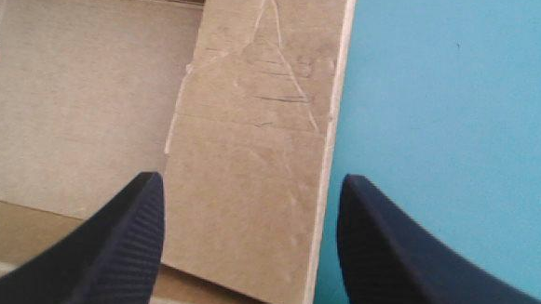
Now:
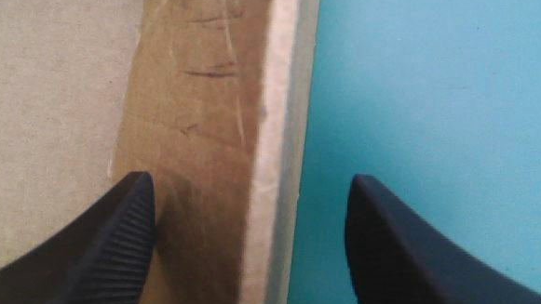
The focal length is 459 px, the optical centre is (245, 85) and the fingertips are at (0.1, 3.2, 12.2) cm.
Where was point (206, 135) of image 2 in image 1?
[282, 127]
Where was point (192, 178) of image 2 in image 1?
[273, 146]
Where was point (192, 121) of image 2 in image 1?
[266, 121]
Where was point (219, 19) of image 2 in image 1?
[286, 75]
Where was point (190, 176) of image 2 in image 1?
[271, 145]
